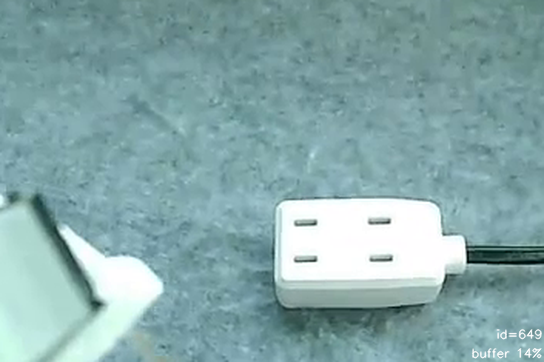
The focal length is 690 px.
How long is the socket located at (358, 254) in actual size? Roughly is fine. 6 centimetres
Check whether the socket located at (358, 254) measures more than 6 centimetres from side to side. No
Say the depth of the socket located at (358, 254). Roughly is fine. 20 centimetres
